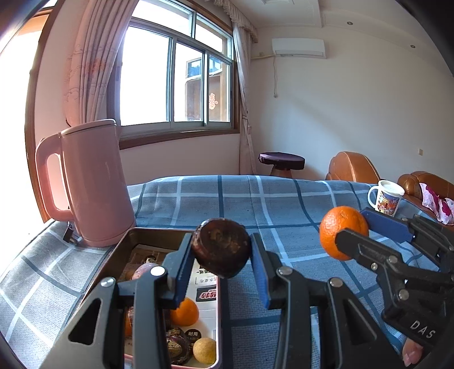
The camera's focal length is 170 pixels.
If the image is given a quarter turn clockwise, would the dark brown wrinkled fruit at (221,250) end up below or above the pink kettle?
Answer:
Below.
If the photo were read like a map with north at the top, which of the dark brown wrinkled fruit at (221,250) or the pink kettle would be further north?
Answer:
The pink kettle.
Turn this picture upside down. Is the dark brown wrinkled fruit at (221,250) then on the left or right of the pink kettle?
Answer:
Left.
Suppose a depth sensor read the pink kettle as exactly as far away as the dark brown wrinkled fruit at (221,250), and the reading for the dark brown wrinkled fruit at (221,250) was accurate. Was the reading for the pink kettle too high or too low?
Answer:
Too low.
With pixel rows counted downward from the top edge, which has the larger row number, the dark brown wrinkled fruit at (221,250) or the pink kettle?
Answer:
The dark brown wrinkled fruit.
